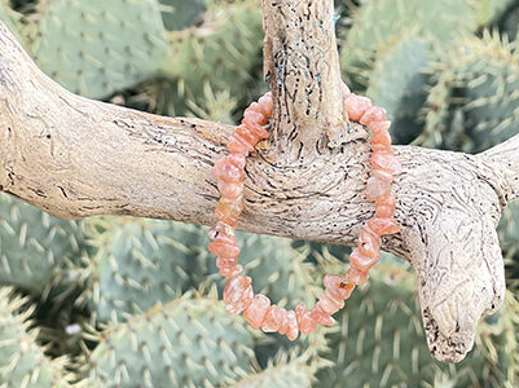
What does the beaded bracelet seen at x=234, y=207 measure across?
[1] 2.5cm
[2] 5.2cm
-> [2] 5.2cm
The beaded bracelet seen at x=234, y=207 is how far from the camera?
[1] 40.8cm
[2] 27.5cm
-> [1] 40.8cm
